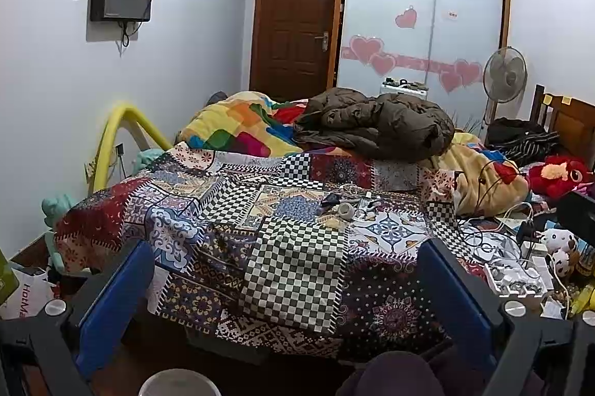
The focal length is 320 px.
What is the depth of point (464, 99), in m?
2.438
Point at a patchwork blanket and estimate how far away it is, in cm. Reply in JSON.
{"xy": [252, 269], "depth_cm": 60.0}
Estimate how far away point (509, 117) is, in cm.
211.9
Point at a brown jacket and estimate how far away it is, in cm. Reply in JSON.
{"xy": [403, 127], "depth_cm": 90.7}
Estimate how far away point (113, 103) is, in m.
1.457
